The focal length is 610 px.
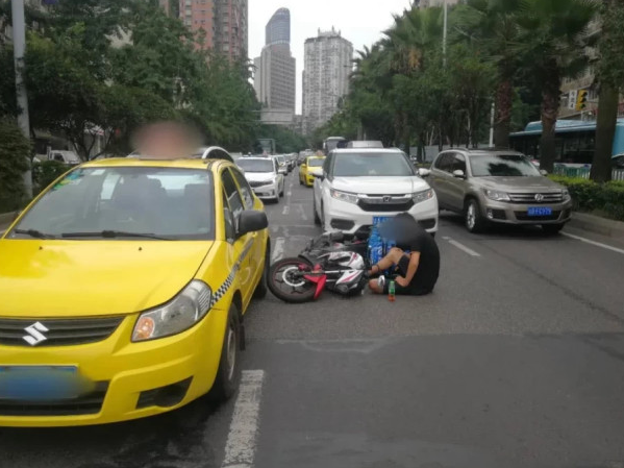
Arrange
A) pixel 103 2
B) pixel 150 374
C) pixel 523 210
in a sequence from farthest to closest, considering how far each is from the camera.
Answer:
pixel 103 2, pixel 523 210, pixel 150 374

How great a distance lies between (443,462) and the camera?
3293mm

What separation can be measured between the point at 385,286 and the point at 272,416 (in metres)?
3.32

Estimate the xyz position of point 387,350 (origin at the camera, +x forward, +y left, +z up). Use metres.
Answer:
(5.08, -0.62, -0.96)

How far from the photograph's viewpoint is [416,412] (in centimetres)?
390

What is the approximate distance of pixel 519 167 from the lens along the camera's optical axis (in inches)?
505

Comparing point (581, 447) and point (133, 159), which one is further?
point (133, 159)

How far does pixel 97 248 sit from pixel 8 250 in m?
0.63

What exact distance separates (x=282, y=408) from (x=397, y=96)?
103ft

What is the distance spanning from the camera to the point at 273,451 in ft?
11.1

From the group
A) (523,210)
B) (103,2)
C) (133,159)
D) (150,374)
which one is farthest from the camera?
(103,2)

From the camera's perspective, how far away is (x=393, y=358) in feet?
16.1

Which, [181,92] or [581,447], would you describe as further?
[181,92]

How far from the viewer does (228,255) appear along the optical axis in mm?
4359

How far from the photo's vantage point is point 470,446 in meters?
3.46

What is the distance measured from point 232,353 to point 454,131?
29945mm

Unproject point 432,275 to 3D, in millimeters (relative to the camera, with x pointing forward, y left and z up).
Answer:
(6890, -1350, -465)

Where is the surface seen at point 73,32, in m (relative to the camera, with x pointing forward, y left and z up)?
(23.94, 9.36, 7.88)

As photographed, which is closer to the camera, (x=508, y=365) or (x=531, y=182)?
(x=508, y=365)

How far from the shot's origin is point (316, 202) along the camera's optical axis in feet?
40.8

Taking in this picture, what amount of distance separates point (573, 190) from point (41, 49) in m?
14.5

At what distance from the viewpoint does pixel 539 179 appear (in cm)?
1208

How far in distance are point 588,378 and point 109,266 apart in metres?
3.40
